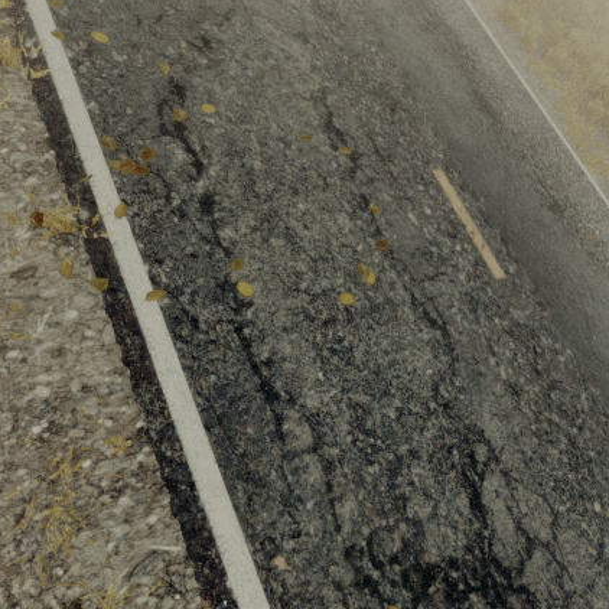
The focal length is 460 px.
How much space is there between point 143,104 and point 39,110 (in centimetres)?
82

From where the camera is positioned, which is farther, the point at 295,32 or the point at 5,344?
the point at 295,32

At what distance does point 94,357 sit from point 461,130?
5226mm

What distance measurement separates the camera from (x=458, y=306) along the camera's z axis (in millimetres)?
4583

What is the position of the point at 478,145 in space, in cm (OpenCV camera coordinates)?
(238, -217, 604)

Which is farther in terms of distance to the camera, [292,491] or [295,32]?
[295,32]

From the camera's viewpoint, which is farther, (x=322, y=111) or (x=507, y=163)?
(x=507, y=163)

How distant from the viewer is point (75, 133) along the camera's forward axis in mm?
3868

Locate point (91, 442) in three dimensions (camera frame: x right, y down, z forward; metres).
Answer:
(-1.36, 0.88, 3.12)

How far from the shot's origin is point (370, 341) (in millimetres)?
4025

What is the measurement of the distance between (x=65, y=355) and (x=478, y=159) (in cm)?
522

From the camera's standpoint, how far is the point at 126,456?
3147 millimetres

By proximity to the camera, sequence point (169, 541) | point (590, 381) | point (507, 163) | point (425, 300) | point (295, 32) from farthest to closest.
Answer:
point (507, 163) > point (295, 32) > point (590, 381) > point (425, 300) > point (169, 541)

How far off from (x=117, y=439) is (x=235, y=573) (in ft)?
3.75

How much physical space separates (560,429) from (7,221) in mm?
5081

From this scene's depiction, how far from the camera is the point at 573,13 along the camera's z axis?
9.77 metres

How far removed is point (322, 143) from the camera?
482 centimetres

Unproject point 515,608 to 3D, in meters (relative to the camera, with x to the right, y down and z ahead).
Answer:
(1.62, 2.31, 3.51)

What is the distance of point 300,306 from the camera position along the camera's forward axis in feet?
12.9

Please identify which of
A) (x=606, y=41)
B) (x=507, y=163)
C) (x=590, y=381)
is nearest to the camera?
(x=590, y=381)

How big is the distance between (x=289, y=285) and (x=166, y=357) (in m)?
1.17

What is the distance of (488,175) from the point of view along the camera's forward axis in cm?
582

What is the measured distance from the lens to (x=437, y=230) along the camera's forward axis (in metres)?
4.95
